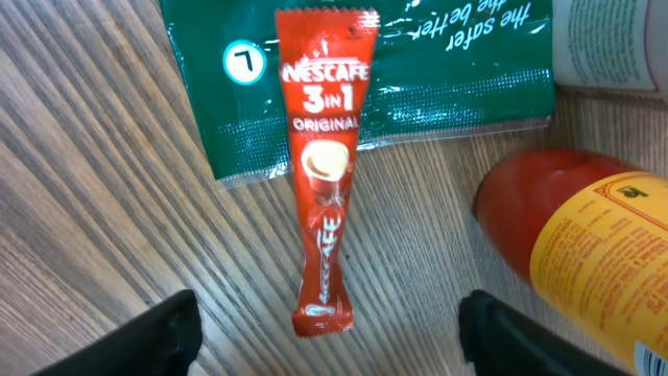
### The green packet at <386, 84> stays where it is. Does the red sauce bottle at <585, 230> need to be moved left or right to reach it?
left

### Please state whether the green packet at <386, 84> is down or up from the red sauce bottle at <585, 230> in the image frame.
up

